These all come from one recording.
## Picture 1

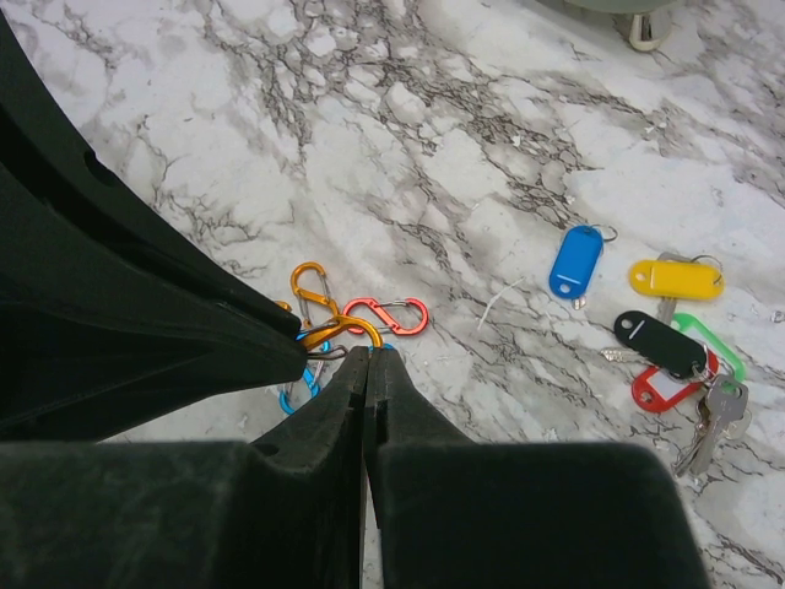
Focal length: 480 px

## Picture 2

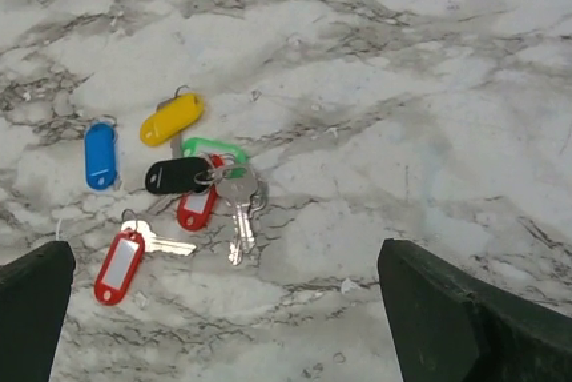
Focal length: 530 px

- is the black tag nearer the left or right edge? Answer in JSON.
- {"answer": "left"}
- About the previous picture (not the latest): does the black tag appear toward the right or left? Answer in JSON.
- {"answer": "right"}
